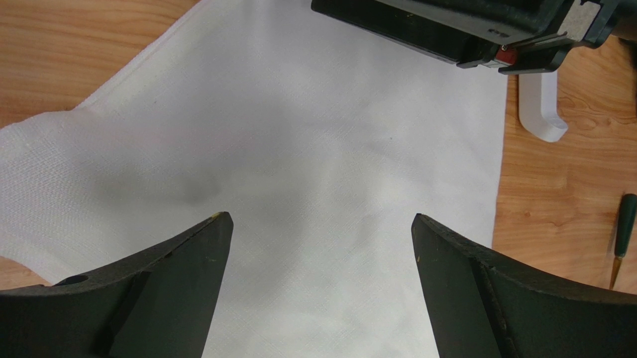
Sighting down the gripper, is the cloth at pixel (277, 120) within 0.04 m of that line?
a. No
b. Yes
b
After going 0.08 m forward, am I still short of the cloth?
a. Yes
b. No
b
